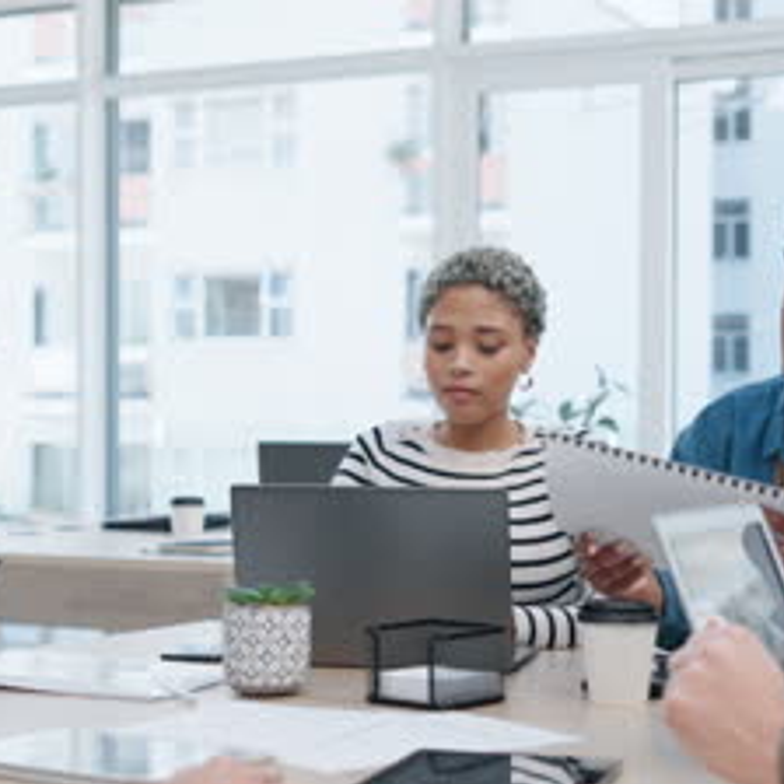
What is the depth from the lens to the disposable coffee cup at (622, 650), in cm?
169.1
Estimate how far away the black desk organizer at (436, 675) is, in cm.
179.9
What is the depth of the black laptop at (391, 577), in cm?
188.2
